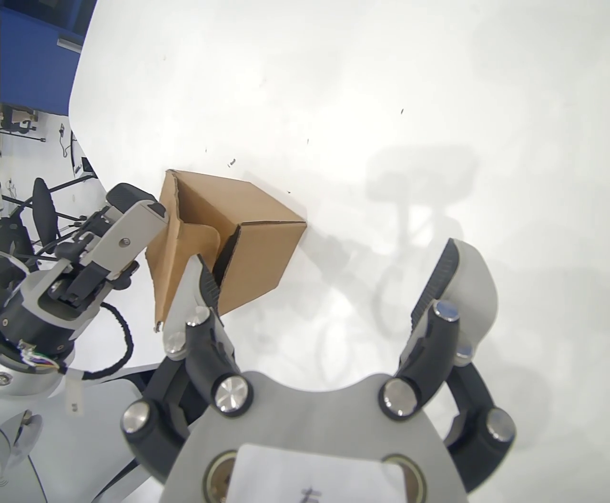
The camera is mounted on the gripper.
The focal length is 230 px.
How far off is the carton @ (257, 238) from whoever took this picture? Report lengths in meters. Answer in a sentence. The depth of the carton @ (257, 238) is 0.147 meters.
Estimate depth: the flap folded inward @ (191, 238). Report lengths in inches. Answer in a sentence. In camera coordinates, the flap folded inward @ (191, 238) has a depth of 4.9 inches.
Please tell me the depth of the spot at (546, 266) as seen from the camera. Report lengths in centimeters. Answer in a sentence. The camera sees the spot at (546, 266) at a depth of 13.6 centimeters.
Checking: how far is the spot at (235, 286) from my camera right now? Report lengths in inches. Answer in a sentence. The spot at (235, 286) has a depth from the camera of 6.0 inches.
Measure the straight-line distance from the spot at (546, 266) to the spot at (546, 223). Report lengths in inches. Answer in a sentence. The vector from the spot at (546, 266) to the spot at (546, 223) has a length of 1.0 inches.
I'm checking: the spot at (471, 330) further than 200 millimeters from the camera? No.
